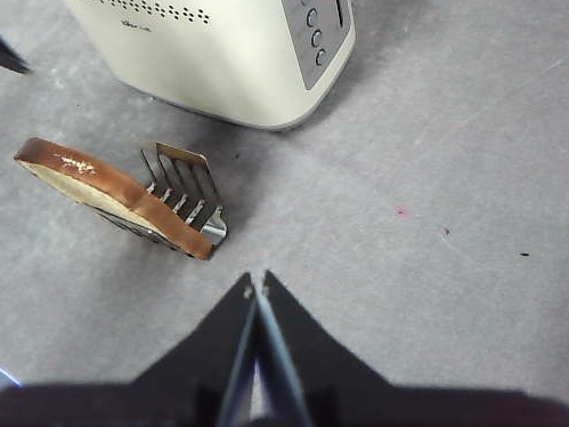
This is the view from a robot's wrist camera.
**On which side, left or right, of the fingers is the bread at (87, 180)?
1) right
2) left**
2)

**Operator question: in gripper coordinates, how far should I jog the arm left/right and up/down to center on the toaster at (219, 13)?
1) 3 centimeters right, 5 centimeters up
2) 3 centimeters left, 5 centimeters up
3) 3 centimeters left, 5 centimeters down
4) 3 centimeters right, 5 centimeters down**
2)

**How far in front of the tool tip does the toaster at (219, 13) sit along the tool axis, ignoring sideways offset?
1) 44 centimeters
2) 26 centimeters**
2)

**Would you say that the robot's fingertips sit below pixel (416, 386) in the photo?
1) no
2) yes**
1)

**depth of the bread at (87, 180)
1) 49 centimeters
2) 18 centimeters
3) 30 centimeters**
3)

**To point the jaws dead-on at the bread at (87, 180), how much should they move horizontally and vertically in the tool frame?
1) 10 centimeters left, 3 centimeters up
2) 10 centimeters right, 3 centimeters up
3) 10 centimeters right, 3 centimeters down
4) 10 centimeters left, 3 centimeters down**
4)

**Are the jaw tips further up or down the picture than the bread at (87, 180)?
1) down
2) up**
1)

